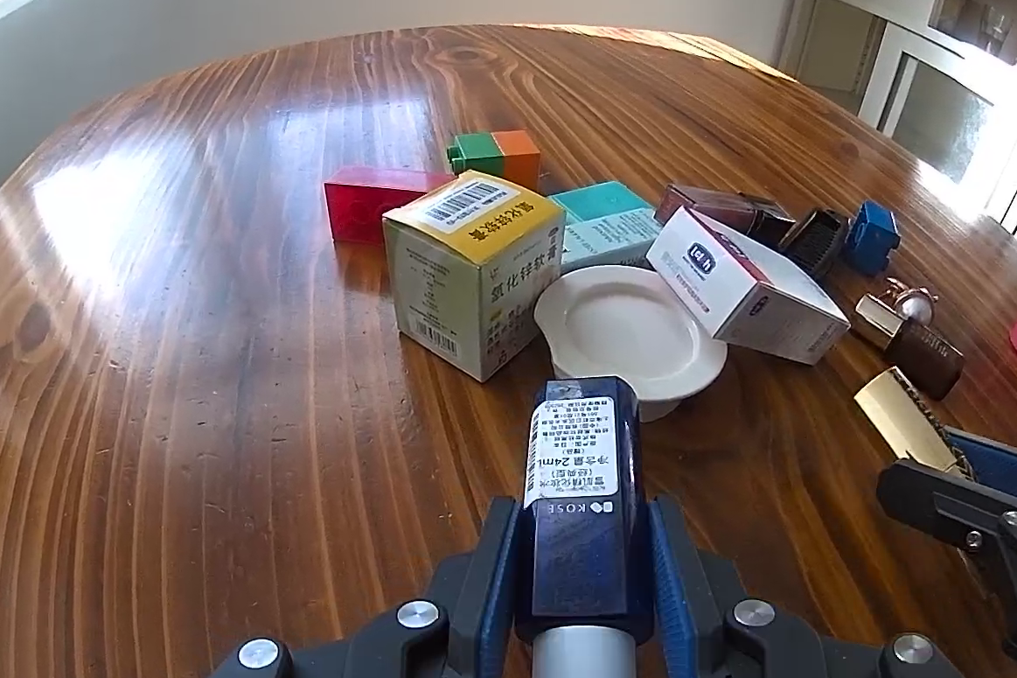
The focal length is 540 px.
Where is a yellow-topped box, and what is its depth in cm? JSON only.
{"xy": [475, 270], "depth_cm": 14.7}
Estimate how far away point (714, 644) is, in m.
0.073
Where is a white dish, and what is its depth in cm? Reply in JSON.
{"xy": [632, 332], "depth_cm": 18.3}
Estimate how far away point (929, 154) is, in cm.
104.9
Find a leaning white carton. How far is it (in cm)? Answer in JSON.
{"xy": [750, 297], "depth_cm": 15.6}
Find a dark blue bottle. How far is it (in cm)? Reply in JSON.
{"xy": [580, 489], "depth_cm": 11.5}
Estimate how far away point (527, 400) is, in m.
0.180
